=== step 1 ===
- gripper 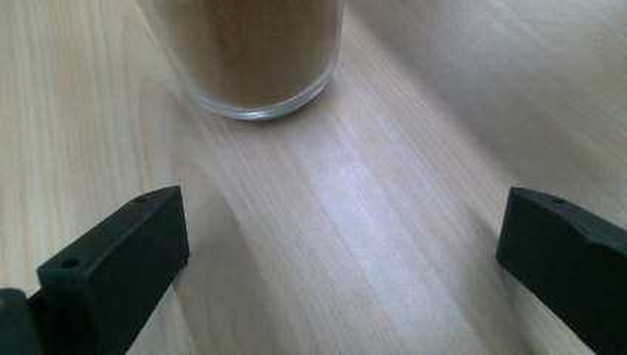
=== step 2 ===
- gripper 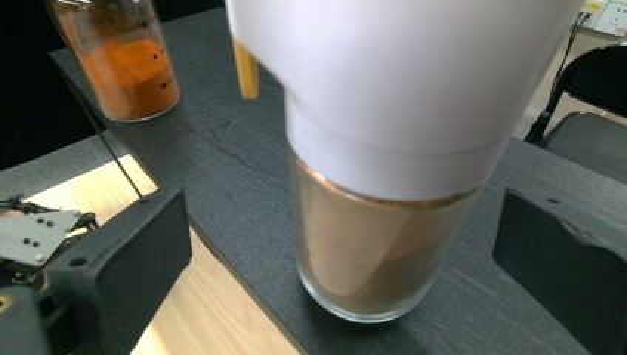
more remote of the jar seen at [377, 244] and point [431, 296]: point [431, 296]
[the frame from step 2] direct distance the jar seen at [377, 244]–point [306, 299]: 6 cm
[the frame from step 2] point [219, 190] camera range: 19 cm
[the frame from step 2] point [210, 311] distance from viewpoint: 34 cm
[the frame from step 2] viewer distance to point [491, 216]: 18 cm
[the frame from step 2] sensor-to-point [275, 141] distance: 22 cm
